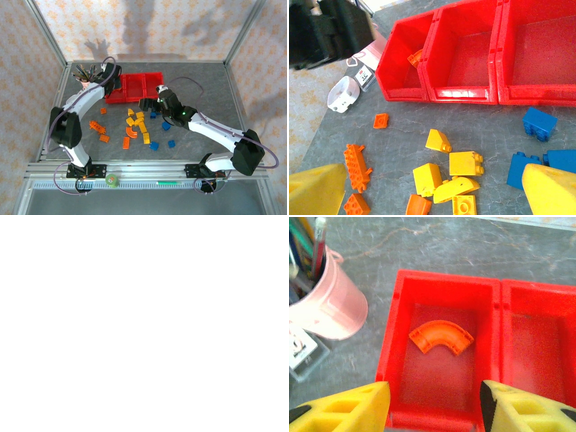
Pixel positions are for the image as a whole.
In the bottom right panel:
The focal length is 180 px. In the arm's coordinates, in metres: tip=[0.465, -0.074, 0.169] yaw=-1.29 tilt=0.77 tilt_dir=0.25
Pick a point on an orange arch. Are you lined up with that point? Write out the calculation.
Orange arch: pixel (441, 335)
Where the gripper would land, going straight down: (430, 385)
Offset right in the picture ≈ 0.016 m
Offset up in the picture ≈ 0.066 m
Picture right, in the arm's axes = (cos(yaw), sin(yaw)) = (cos(-1.29), sin(-1.29)) = (0.277, -0.961)
Picture up, in the arm's axes = (-sin(yaw), cos(yaw)) = (0.961, 0.277)
Move = offset right × picture right + offset up × picture up = 0.016 × (0.277, -0.961) + 0.066 × (0.961, 0.277) = (0.068, 0.003) m
Target = tip + move = (0.465, -0.074) + (0.068, 0.003) = (0.533, -0.071) m
Length of the move = √(0.068² + 0.003²) = 0.068 m
Lined up (within 0.02 m)? 0.068 ≥ 0.02, so no
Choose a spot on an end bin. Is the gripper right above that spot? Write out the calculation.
End bin: pixel (396, 329)
Where the gripper would land, going straight down: (430, 385)
Offset right in the picture ≈ -0.038 m
Offset up in the picture ≈ 0.061 m
Picture right, in the arm's axes = (cos(yaw), sin(yaw)) = (cos(-1.29), sin(-1.29)) = (0.277, -0.961)
Picture up, in the arm's axes = (-sin(yaw), cos(yaw)) = (0.961, 0.277)
Move = offset right × picture right + offset up × picture up = -0.038 × (0.277, -0.961) + 0.061 × (0.961, 0.277) = (0.048, 0.053) m
Target = tip + move = (0.465, -0.074) + (0.048, 0.053) = (0.513, -0.021) m
Length of the move = √(0.048² + 0.053²) = 0.072 m
Lined up (within 0.02 m)? 0.072 ≥ 0.02, so no
